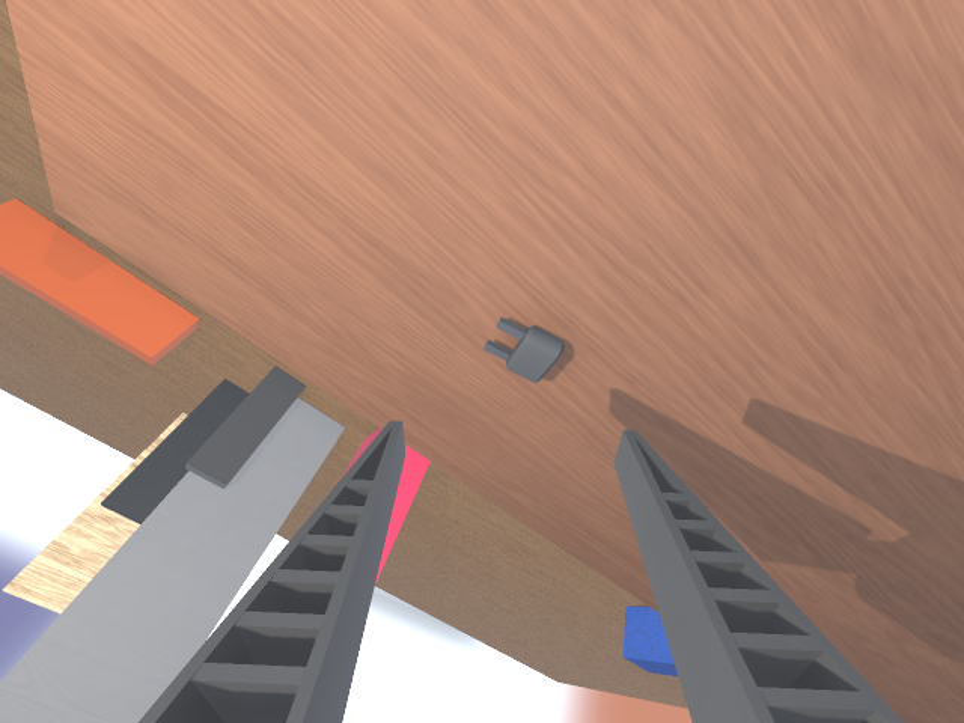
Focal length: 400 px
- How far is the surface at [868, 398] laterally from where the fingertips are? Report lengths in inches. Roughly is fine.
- right by 7 in
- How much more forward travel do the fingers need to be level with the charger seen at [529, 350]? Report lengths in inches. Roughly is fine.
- 4 in
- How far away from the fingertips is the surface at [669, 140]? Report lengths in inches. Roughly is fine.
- 5 in
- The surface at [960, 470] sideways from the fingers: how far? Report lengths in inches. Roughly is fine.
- right by 10 in
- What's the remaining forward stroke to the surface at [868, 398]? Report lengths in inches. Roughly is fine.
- 3 in
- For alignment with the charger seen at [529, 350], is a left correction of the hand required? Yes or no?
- no
